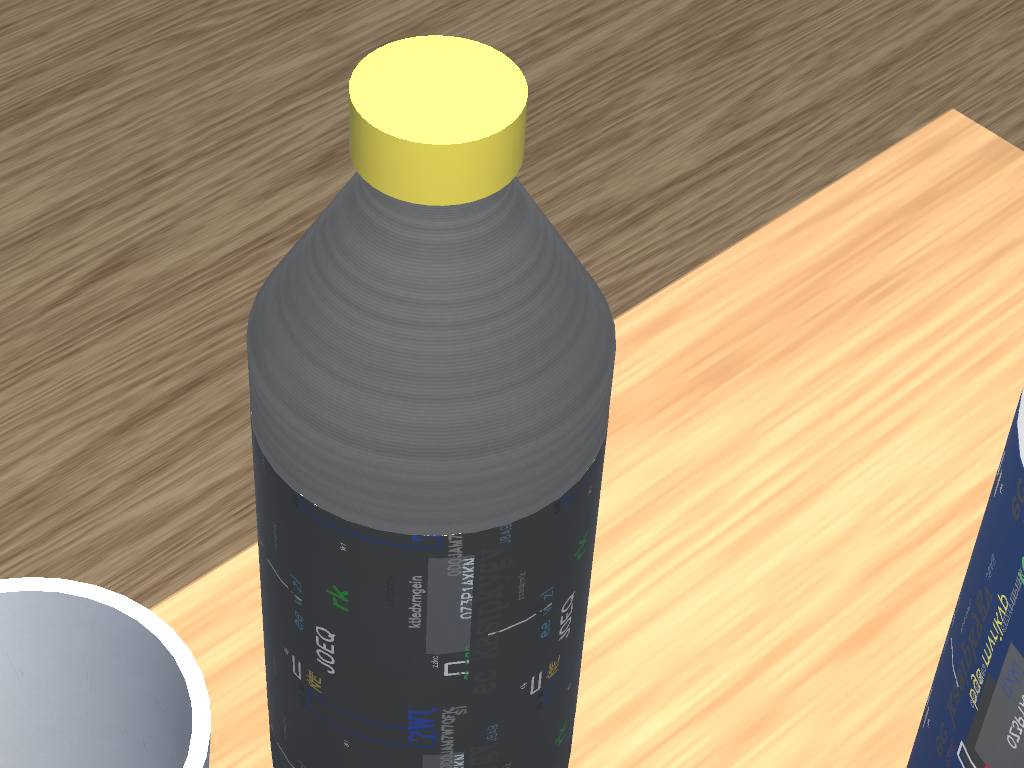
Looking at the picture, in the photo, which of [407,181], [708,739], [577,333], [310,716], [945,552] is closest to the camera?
[407,181]

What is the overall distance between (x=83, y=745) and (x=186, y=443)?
1.162m

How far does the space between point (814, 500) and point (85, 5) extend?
149.7 cm

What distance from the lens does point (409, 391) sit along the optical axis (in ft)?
1.207

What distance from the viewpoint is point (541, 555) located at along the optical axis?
0.400 m

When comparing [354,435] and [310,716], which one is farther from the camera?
[310,716]

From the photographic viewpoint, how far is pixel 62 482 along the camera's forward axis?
59.50 inches

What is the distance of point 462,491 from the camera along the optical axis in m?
0.377

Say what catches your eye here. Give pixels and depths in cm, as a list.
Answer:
- bottle (428, 438): 37.0 cm

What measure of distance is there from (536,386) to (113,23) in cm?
160.2

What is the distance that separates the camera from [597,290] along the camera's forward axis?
39.9 centimetres

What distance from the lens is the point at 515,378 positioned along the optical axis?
0.372 meters

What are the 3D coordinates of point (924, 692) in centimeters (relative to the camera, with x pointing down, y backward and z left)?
(7.3, -50.2, -9.8)

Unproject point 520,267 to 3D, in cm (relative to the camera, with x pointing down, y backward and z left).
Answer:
(-2.0, -36.9, -0.1)

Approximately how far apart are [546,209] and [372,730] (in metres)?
1.337

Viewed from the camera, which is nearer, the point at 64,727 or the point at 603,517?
the point at 64,727

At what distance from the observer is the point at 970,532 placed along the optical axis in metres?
0.539

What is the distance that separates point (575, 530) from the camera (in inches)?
16.00
